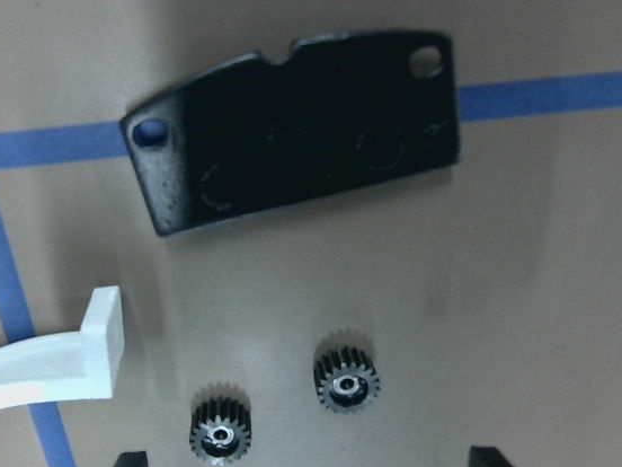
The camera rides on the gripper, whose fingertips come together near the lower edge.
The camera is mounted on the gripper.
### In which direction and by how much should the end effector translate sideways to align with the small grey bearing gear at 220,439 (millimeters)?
29 mm to the left, roughly.

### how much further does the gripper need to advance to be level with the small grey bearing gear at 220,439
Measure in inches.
1.2 in from the fingertips.

